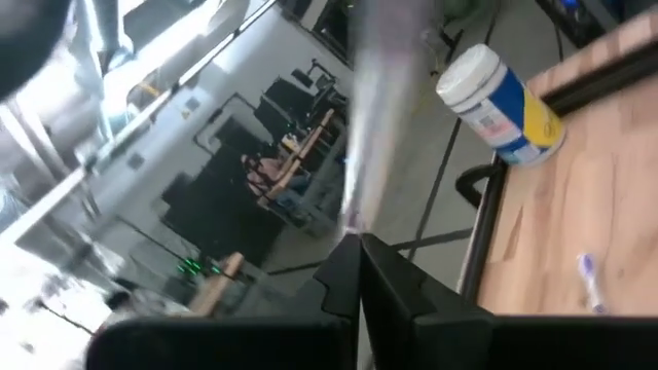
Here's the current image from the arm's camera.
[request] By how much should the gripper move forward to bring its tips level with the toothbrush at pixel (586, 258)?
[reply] about 25.0 centimeters
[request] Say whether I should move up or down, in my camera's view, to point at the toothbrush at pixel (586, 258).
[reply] down
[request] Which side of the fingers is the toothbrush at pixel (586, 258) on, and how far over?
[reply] right 29.8 centimeters
